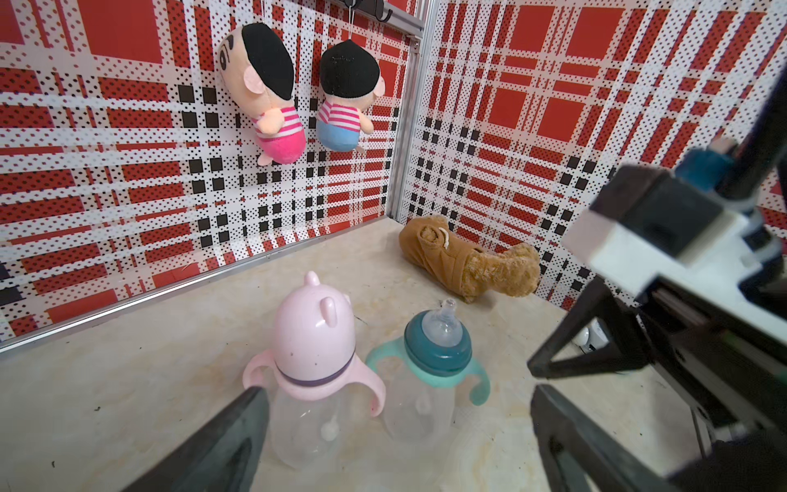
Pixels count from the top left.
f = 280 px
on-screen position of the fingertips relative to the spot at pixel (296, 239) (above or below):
below
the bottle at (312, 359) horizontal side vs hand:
left
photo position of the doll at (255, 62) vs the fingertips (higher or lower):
higher
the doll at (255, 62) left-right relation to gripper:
left
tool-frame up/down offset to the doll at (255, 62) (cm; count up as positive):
12
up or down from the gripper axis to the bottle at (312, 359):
down
